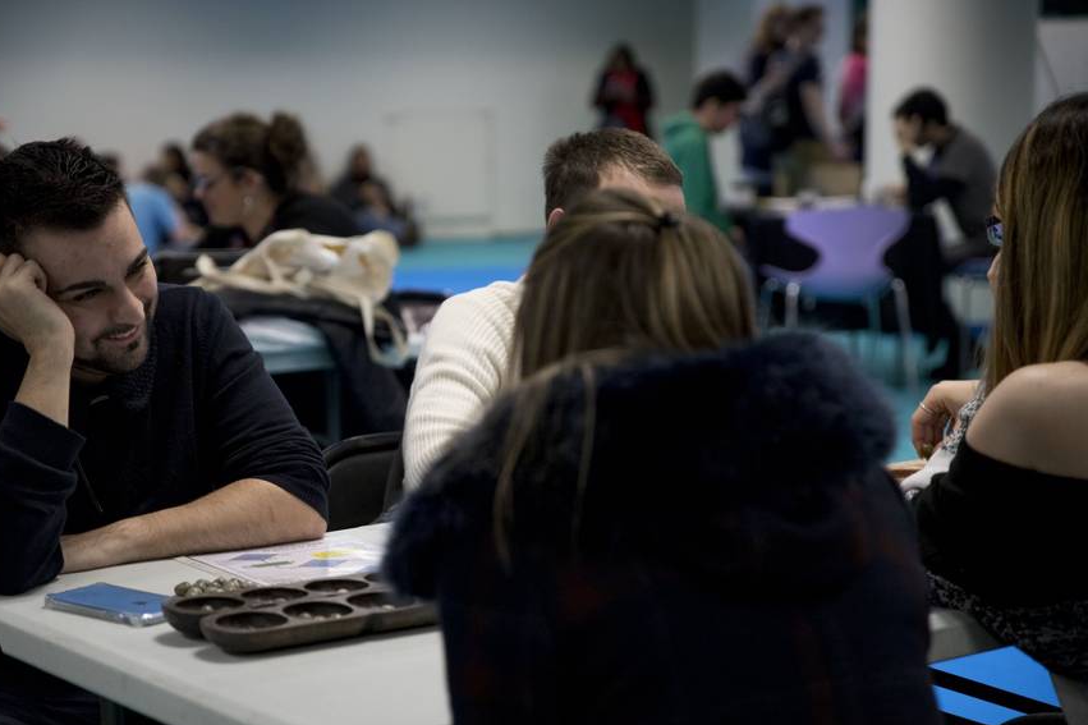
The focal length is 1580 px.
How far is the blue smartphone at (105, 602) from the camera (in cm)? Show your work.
Edges: (46, 595), (165, 619)
Real size across the view: about 13.3 cm
Size in the image = sqrt((165 - 46)^2 + (619 - 595)^2) = 121 px
Depth = focal length * real size / size in the image = 1580 * 13.3 / 121 = 173.7 cm
